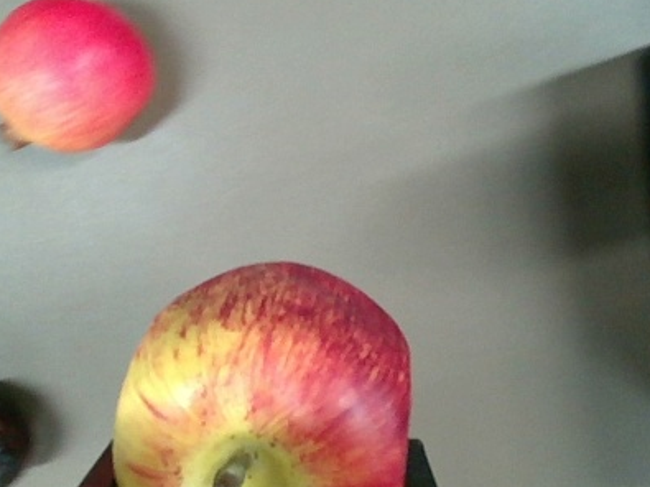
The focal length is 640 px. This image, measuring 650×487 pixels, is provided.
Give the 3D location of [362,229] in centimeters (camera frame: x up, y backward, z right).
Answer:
(0.8, -36.5, 2.1)

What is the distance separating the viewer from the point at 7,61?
286mm

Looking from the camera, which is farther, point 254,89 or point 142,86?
point 254,89

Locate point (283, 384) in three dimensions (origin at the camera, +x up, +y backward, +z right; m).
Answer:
(-0.027, -0.122, -0.008)

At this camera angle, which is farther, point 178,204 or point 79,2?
point 178,204

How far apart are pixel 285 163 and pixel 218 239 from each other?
0.06 meters

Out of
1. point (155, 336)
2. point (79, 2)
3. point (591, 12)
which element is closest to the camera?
point (155, 336)

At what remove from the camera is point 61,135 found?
0.982 ft

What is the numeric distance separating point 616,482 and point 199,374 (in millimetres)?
358

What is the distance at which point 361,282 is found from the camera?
0.37 metres

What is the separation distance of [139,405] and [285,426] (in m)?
0.03

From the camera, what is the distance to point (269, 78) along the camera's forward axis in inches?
13.79

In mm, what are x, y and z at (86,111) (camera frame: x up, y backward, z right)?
(62, -294, -112)

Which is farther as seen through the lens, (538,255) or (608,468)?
(608,468)

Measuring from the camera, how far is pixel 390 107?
1.154ft

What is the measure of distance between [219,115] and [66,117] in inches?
3.48

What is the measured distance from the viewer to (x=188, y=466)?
0.402 ft

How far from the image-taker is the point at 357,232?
14.40 inches

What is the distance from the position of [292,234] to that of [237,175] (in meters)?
0.05

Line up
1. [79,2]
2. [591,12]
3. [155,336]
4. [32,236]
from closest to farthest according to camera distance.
[155,336] → [79,2] → [591,12] → [32,236]

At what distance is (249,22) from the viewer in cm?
34.5

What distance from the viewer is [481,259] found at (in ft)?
1.20

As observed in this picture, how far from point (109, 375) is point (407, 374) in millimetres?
295
